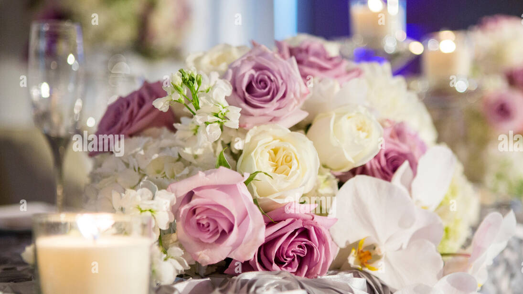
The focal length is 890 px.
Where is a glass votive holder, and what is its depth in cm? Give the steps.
Location: (93, 266)
Opposite edges: (35, 251), (149, 280)
Size in pixels = √((149 − 35)² + (280 − 251)²) = 118 px
Actual size ≈ 7.2 cm
Distance = focal length × actual size / size in pixels = 890 × 7.2 / 118 = 54.3 cm
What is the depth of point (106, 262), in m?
0.544
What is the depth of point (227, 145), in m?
0.716
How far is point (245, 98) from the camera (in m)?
0.702
